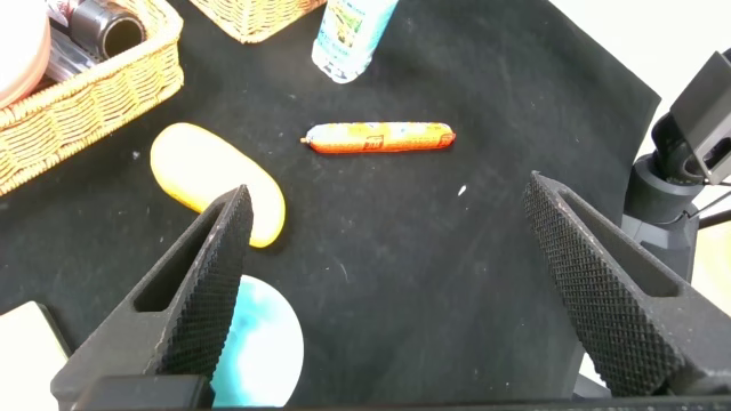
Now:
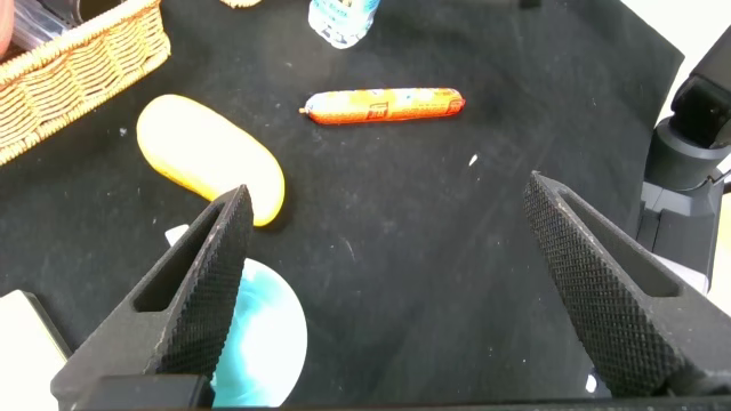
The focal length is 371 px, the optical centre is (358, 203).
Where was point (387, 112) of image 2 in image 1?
[383, 144]
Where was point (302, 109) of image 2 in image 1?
[303, 138]
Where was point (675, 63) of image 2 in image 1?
[652, 105]
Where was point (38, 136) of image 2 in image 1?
[58, 157]
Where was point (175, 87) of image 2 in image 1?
[186, 115]
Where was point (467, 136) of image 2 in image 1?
[457, 168]
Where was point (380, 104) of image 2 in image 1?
[376, 136]
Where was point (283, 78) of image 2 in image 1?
[287, 109]
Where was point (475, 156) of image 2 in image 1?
[464, 187]
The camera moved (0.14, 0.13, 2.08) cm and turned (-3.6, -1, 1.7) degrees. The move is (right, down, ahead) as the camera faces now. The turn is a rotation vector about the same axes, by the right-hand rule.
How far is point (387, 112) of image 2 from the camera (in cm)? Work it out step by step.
Same point in image 1: (383, 144)
Lens distortion: small
Without the rotation = (383, 144) rotated by (3.6, 1, -1.7) degrees = (388, 119)
Disparity in y = 119 − 112 = 7 px, too small to triangulate
Estimated depth ≈ 34.6 cm
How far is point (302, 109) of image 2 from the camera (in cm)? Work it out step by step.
Same point in image 1: (303, 138)
Lens distortion: small
Without the rotation = (303, 138) rotated by (3.6, 1, -1.7) degrees = (307, 115)
Disparity in y = 115 − 109 = 6 px, too small to triangulate
Estimated depth ≈ 33.5 cm
